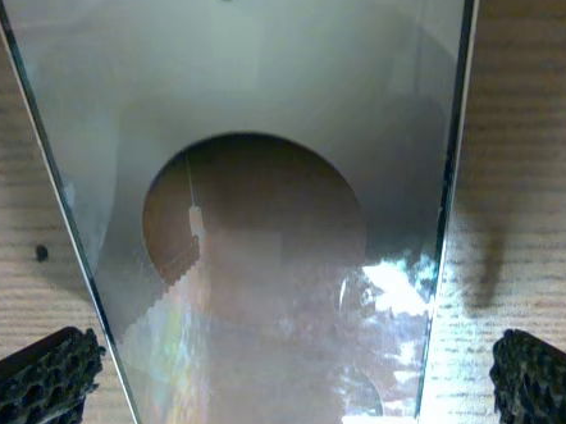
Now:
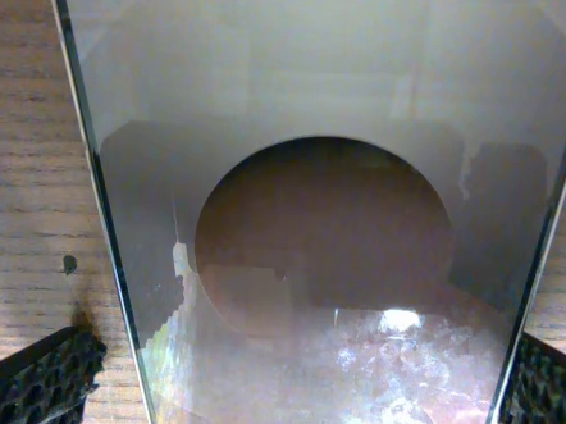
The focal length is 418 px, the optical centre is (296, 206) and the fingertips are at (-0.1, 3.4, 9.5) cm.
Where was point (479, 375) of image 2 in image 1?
[406, 338]
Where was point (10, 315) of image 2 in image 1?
out of view
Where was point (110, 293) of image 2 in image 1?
[81, 279]
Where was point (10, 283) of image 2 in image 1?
out of view
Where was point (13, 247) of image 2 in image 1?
out of view
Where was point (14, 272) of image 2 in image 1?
out of view
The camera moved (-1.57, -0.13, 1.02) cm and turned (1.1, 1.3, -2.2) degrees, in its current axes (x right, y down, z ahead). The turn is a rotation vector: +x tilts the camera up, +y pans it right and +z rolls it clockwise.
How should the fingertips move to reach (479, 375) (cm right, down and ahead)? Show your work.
Match in image 1: (406, 338)
Lens distortion: small
With the camera's turn undone = (406, 338) rotated by (-1.1, -1.3, 2.2) degrees = (391, 350)
Parallax in x = 391 − 479 = -88 px
Pixels from centre = 391 − 296 = 95 px
Depth = (focal length × move right − pixels from centre × move ahead) ÷ parallax = (418 × (-1.57) − 95 × 1.02) ÷ (-88) = (-656.26 − 96.9) ÷ (-88) = -753.16 ÷ (-88) = 8.6 cm
Right of the camera = (x − centre x) × depth ÷ focal length = (479 − 296) × 8.6 ÷ 418 = 3.8 cm
Down from the camera = (y − centre y) × depth ÷ focal length = (375 − 206) × 8.6 ÷ 418 = 3.5 cm
From the fingertips = (right, down, depth) − fingertips = (3.8, 3.5, 8.6) − (-0.1, 3.4, 9.5) = (3.9, 0.1, -0.9) cm
Between the fingers? maybe
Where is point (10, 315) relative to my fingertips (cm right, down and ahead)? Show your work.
Match in image 1: out of view, so can't triangulate
Estimated depth ≈ 9.1 cm
Right of the camera = (x − centre x) × depth ÷ focal length = (10 − 296) × 9.1 ÷ 418 = -6.2 cm
Down from the camera = (y − centre y) × depth ÷ focal length = (315 − 206) × 9.1 ÷ 418 = 2.4 cm
From the fingertips = (right, down, depth) − fingertips = (-6.2, 2.4, 9.1) − (-0.1, 3.4, 9.5) = (-6.1, -1.0, -0.4) cm
Between the fingers? no
